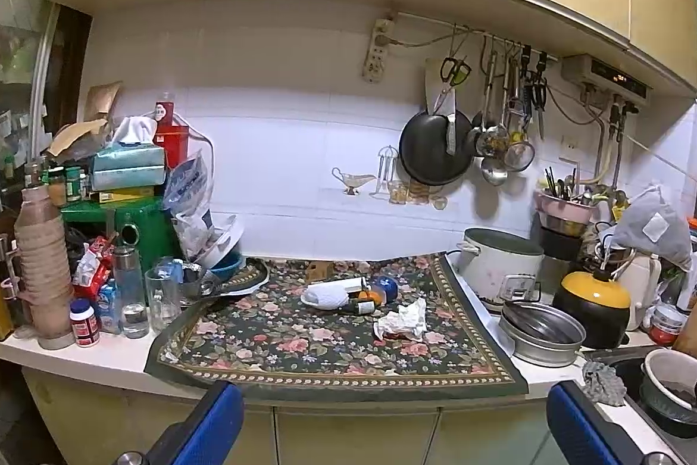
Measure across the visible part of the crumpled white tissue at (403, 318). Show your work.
Physical size ~ 10.4 cm
Edges: (378, 318), (425, 318)
Size in pixels = 425 - 378 = 47 px
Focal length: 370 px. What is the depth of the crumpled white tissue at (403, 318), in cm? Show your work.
Distance from the camera = focal length * physical size / size in pixels = 370 * 10.4 / 47 = 81.9 cm
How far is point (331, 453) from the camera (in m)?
0.70
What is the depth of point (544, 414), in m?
0.78
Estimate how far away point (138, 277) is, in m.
0.60
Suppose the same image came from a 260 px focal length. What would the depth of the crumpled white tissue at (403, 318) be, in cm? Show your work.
Distance from the camera = focal length * physical size / size in pixels = 260 * 10.4 / 47 = 57.5 cm
